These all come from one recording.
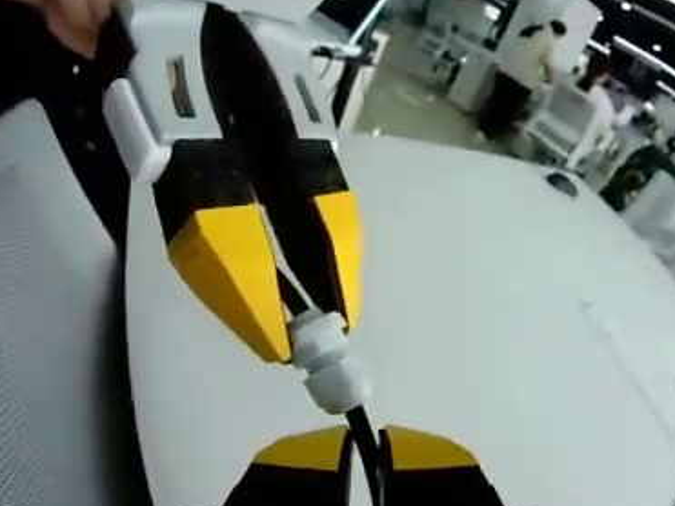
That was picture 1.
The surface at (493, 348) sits 379 millimetres from the camera.
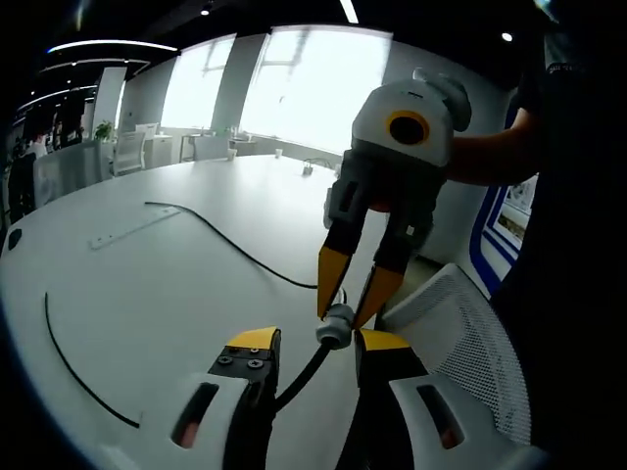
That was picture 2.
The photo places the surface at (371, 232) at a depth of 731 millimetres.
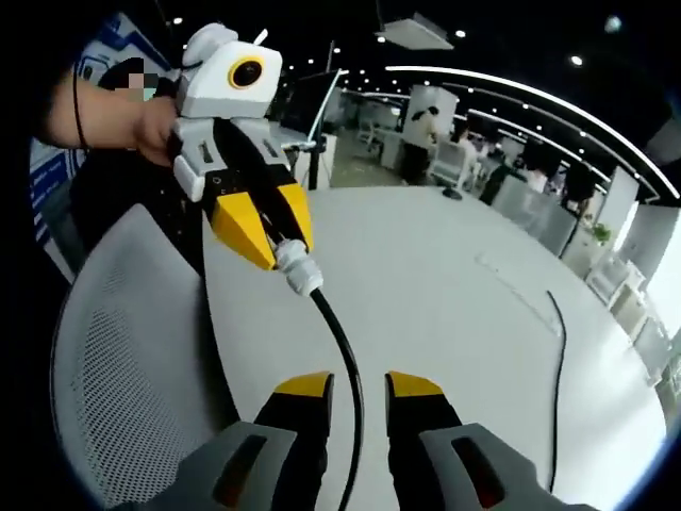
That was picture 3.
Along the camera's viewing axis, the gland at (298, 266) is 116 millimetres out.
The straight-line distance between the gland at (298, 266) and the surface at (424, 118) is 3791 millimetres.
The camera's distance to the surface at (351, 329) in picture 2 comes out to 136 millimetres.
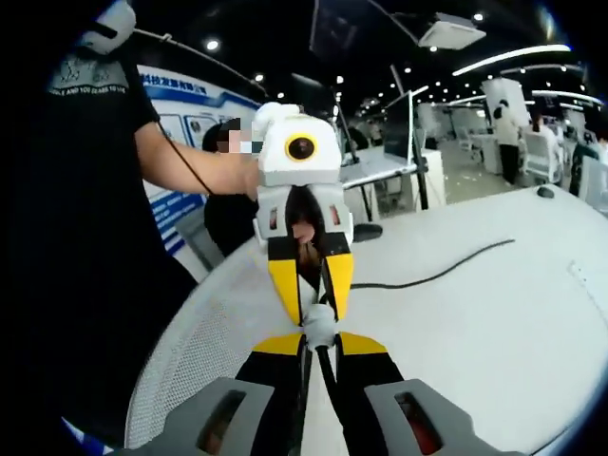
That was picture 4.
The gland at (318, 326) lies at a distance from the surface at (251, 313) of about 202 millimetres.
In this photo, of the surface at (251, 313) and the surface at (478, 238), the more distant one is the surface at (478, 238).
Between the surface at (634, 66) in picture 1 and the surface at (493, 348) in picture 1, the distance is 3701 millimetres.
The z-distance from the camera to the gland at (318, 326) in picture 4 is 115 millimetres.
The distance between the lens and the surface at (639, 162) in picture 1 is 1976 millimetres.
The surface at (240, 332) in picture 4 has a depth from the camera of 249 millimetres.
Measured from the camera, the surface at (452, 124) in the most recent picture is 3696 millimetres away.
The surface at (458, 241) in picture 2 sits 2106 millimetres from the camera.
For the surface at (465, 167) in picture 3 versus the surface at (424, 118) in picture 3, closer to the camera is the surface at (465, 167) in picture 3.
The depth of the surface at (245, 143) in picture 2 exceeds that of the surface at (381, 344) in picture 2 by 2355 millimetres.
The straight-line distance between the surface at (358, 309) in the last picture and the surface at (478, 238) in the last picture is 350 millimetres.
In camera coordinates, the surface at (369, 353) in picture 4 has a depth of 77 millimetres.
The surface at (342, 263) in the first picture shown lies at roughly 130 millimetres from the camera.
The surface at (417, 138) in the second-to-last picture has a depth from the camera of 3078 millimetres.
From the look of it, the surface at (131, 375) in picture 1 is 245 millimetres from the camera.
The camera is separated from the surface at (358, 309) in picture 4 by 330 millimetres.
